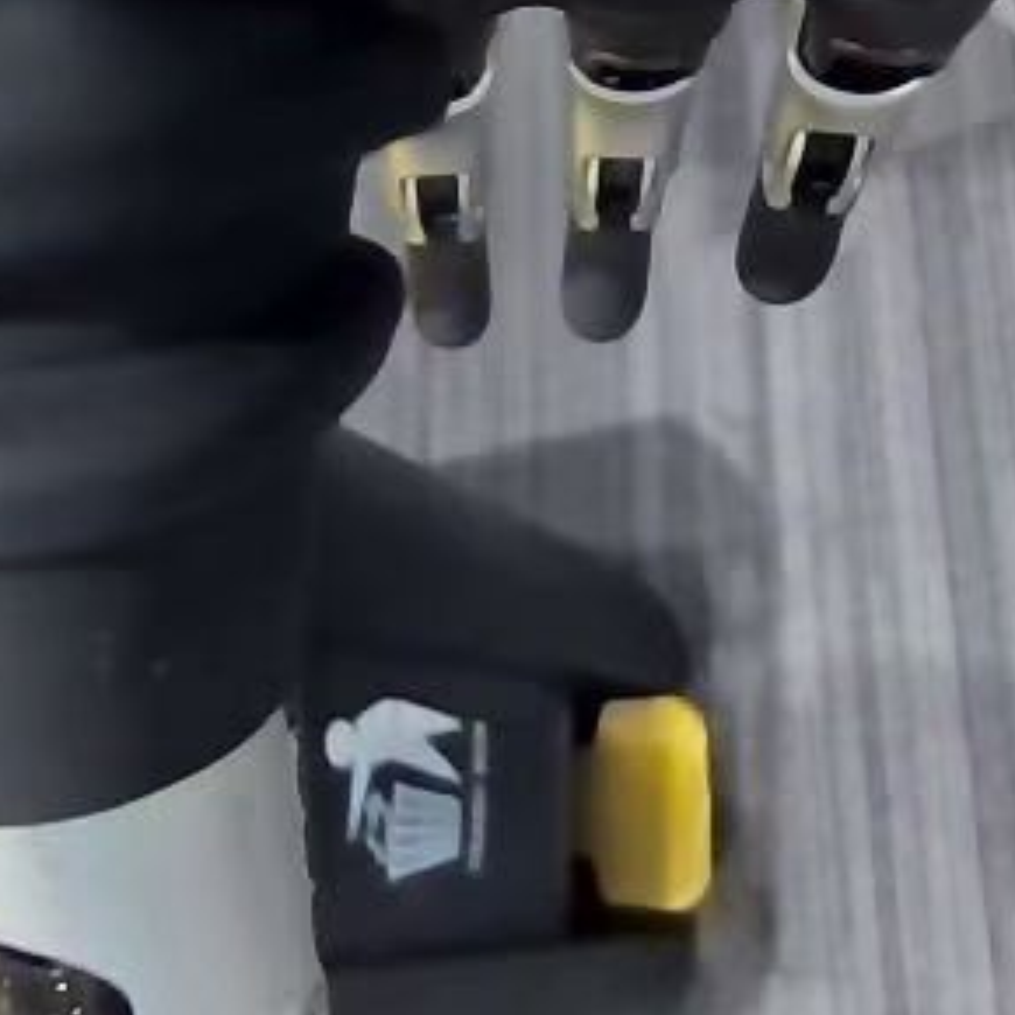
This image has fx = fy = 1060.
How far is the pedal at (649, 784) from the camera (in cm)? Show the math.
Physical span ≈ 12.1 cm
Edges: (649, 698), (649, 911)
Span in pixels = 911 - 698 = 213 px
Depth = focal length × physical span / span in pixels = 1060 × 12.1 / 213 = 60.2 cm
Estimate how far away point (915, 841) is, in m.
0.577
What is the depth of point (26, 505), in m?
0.051
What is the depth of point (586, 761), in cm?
62.5
